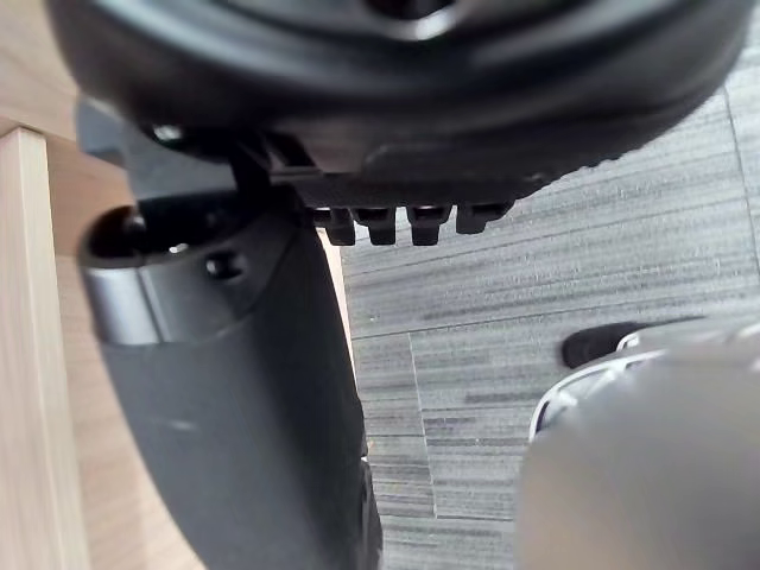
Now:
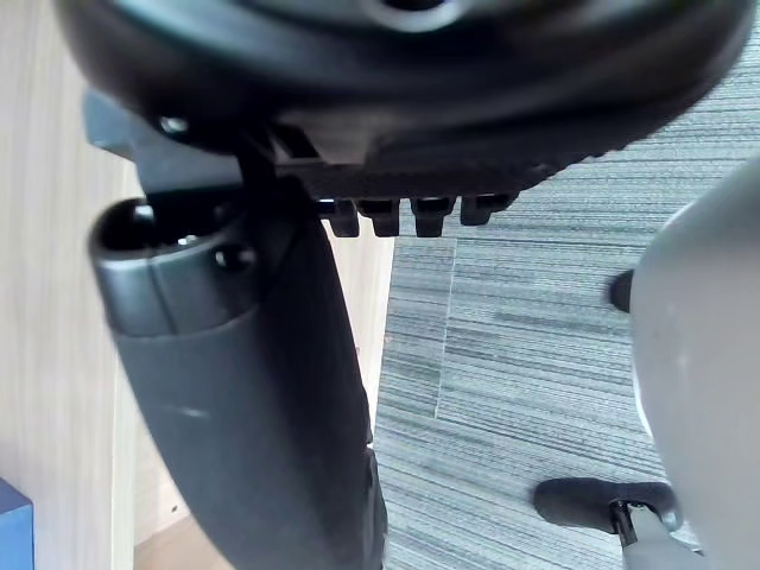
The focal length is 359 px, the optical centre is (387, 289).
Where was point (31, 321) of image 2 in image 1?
out of view
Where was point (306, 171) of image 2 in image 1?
on the gripper
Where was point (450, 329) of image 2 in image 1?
[427, 421]
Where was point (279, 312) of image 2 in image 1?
on the gripper
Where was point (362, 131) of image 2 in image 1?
on the gripper
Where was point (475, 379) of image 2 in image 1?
[464, 467]
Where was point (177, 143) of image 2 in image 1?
on the gripper
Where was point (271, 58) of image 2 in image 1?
on the gripper
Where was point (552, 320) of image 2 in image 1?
[518, 393]
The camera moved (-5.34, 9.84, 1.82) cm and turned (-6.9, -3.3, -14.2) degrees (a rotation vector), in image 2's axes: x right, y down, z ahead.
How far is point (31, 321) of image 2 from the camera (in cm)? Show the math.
In image 1: out of view, so can't triangulate
Depth by eye: about 25.9 cm
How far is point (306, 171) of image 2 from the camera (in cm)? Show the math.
In image 1: it moves with the camera, so can't triangulate
Depth by eye: about 5.9 cm
